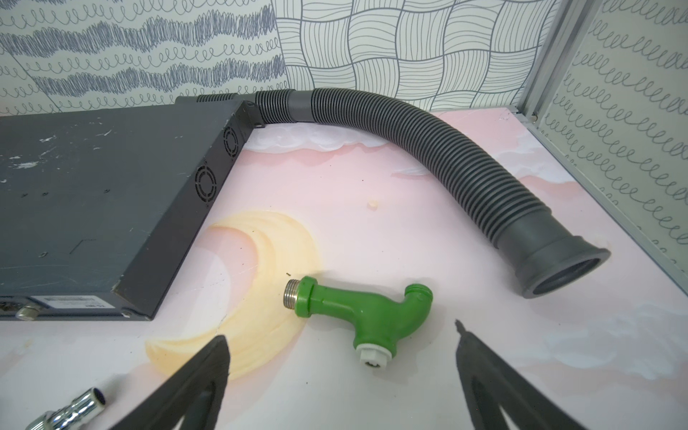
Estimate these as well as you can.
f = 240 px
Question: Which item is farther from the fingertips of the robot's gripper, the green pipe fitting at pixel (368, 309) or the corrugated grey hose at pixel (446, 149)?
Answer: corrugated grey hose

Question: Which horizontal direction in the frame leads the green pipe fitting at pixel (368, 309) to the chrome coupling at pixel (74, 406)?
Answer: left

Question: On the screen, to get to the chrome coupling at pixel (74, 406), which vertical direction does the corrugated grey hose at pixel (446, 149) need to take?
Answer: down

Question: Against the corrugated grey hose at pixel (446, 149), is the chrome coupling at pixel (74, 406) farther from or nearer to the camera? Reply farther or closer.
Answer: closer

